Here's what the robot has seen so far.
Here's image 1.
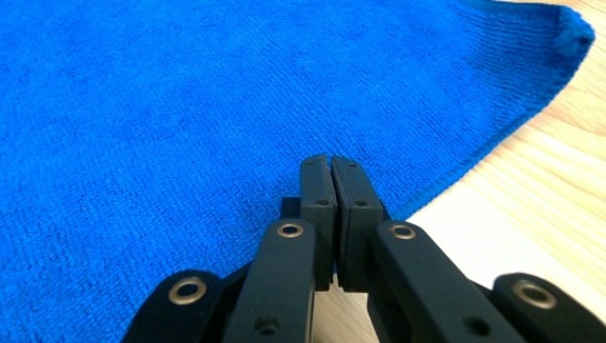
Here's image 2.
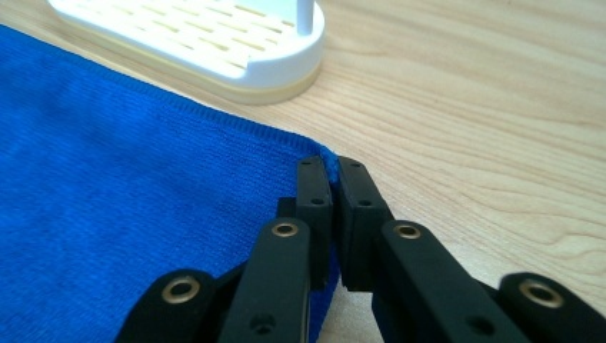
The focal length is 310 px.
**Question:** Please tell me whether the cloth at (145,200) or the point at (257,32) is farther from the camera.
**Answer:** The point at (257,32), it's more distant.

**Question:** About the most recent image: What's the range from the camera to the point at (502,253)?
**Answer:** Depth: 118 millimeters.

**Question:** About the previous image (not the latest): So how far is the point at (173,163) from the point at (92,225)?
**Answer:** About 38 millimeters.

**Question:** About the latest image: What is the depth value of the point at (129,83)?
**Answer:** The depth is 151 millimeters.

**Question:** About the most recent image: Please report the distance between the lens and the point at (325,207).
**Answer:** Approximately 77 millimeters.

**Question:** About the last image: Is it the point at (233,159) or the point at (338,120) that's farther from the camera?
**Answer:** The point at (338,120) lies farther out.

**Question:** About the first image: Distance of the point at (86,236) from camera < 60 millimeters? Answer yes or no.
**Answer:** No

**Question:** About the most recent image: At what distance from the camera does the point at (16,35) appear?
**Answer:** That's 171 millimeters.

